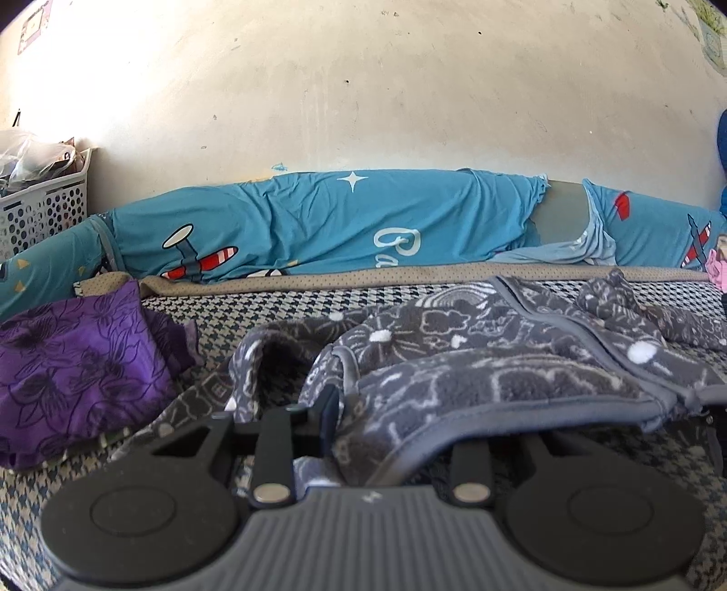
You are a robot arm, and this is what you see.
**Question:** How far does the houndstooth bed cover @ (282, 304) lie from the point of view of this shot, in cm?
**Answer:** 48.1 centimetres

**Question:** Based on this photo, what's the distance between the spot at pixel (315, 73) and the houndstooth bed cover @ (282, 304), in cm?
**Answer:** 43.0 centimetres

**Question:** camera to the spot at pixel (334, 282) distance pls
Give it in cm.
**Answer:** 52.8 centimetres

**Question:** How far do you reckon the spot at pixel (477, 135) is from the spot at pixel (316, 81), in cm?
**Answer:** 31.8 centimetres

